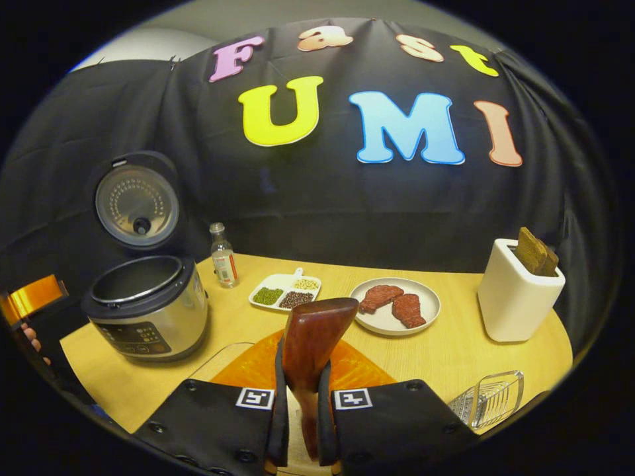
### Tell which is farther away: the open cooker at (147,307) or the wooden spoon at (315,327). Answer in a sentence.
Ranking the open cooker at (147,307) and the wooden spoon at (315,327) by depth, the farther comes out as the open cooker.

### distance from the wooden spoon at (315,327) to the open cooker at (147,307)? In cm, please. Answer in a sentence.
The actual distance between the wooden spoon at (315,327) and the open cooker at (147,307) is close to 26.9 cm.

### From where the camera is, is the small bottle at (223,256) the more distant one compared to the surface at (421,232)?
No

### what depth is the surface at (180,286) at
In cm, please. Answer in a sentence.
In this image, the depth of the surface at (180,286) is roughly 26.9 cm.

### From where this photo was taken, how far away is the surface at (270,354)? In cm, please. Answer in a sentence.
Seen from the camera, the surface at (270,354) lies at a depth of 9.8 cm.

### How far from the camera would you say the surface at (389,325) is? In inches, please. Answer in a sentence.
From the lens, the surface at (389,325) is about 13.8 in away.

